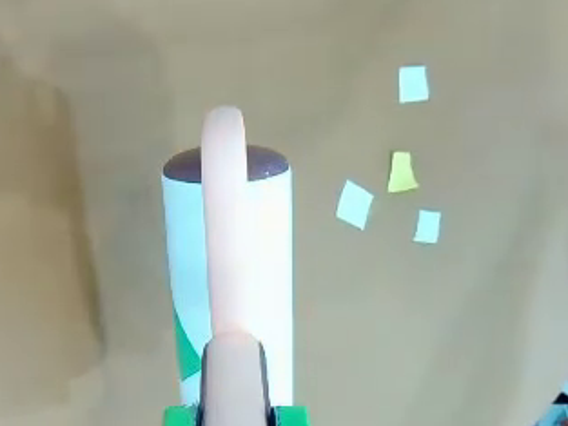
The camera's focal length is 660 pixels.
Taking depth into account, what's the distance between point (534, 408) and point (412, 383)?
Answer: 0.347 meters.
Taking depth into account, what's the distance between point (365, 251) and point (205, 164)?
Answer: 0.238 meters.
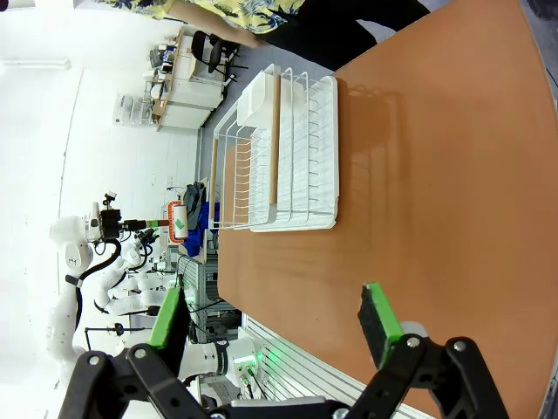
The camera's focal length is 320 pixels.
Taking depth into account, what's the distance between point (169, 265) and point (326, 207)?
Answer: 2.721 meters.
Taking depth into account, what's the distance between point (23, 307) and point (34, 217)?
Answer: 1.109 meters.
